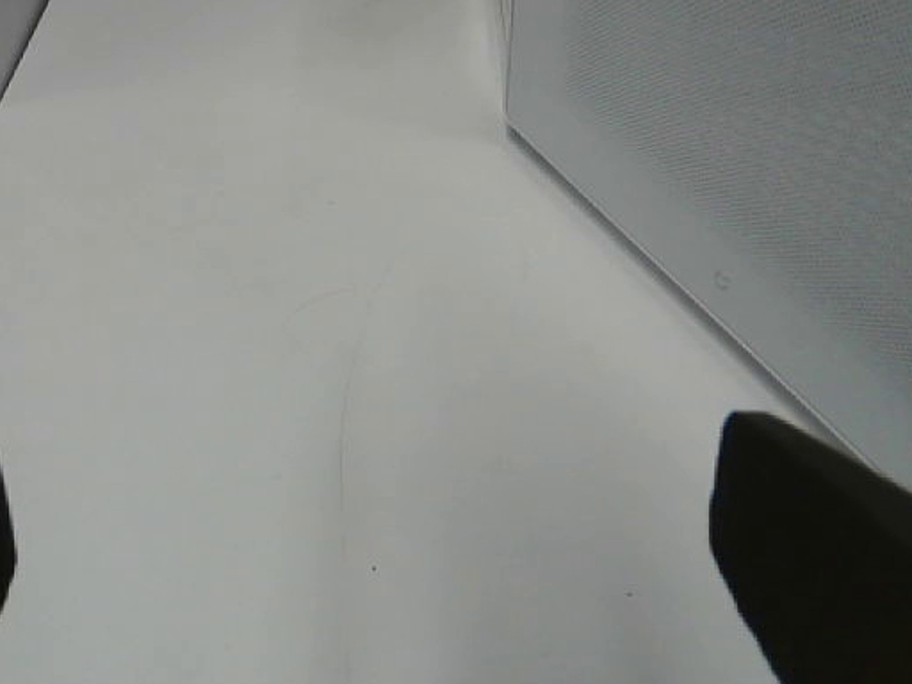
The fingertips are 0.251 metres off the table.
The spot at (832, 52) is 0.166 metres above the table.
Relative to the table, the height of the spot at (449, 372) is 0.000 metres.
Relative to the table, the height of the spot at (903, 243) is 0.117 metres.
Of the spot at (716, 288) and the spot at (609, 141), the spot at (716, 288) is lower.
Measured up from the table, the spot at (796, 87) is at 0.145 metres.
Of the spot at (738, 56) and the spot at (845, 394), the spot at (738, 56) is higher.
